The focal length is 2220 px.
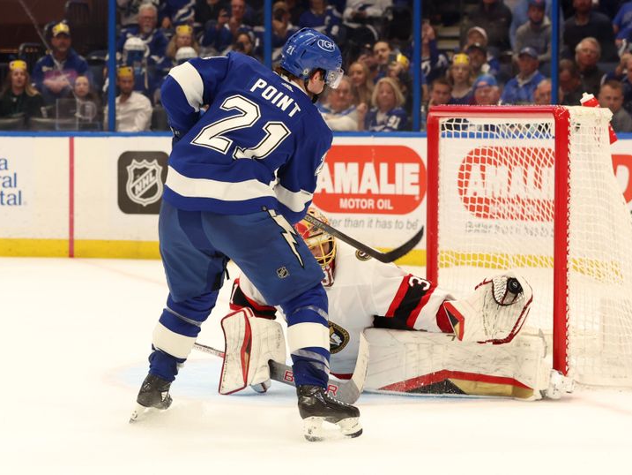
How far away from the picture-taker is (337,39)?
1491 cm

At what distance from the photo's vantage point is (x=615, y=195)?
717 cm

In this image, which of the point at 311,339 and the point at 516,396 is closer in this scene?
the point at 311,339

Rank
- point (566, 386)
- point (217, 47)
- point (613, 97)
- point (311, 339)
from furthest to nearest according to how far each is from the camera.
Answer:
point (217, 47), point (613, 97), point (566, 386), point (311, 339)

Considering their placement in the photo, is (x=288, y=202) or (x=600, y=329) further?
(x=600, y=329)

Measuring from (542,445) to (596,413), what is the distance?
802 millimetres

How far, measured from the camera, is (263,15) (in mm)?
15237

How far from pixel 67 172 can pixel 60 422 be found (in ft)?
29.8

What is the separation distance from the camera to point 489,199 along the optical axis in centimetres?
868

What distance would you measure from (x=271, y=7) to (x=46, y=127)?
1.75 m

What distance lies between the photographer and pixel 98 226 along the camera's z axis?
15.0 metres

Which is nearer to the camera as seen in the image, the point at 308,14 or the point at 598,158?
the point at 598,158

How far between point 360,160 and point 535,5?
1.46 m

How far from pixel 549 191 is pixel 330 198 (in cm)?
550

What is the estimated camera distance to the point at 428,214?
7.48 m

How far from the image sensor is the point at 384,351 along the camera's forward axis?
665 centimetres

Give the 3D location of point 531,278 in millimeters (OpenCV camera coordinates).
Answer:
(810, 154, 8308)

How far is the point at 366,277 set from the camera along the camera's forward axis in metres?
6.60

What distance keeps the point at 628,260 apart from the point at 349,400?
1.30 meters

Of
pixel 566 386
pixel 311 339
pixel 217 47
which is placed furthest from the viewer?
pixel 217 47

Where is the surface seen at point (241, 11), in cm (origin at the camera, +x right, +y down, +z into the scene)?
(-51, -157, 1540)

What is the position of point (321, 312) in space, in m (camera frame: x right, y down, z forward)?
(0.01, 0.19, 5.55)

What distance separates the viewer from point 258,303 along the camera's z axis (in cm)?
664
